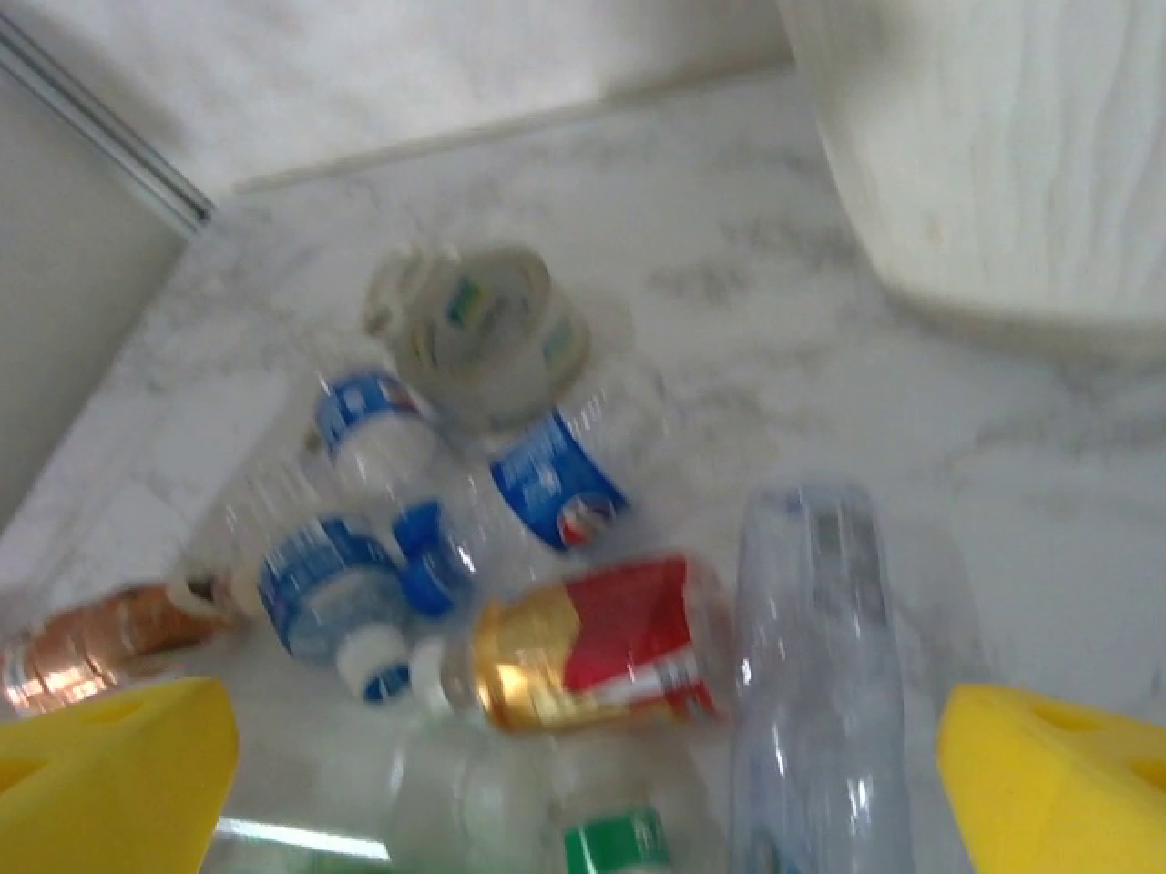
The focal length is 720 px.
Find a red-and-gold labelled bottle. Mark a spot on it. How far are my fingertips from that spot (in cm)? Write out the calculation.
Where the fingertips would meet: at (587, 719), depth ≈ 9.3 cm
Red-and-gold labelled bottle: at (625, 641), depth ≈ 24.9 cm
Ahead = object depth − fingertip depth = 24.9 − 9.3 = 15.6 cm
Right of the fingertips ≈ 1.4 cm
Down from the fingertips ≈ 3.3 cm
Distance = √(ahead² + right² + down²) = √(15.6² + 1.4² + 3.3²) = 16.0 cm
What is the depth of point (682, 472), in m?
0.34
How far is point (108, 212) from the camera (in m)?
0.74
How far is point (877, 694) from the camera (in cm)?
24.8
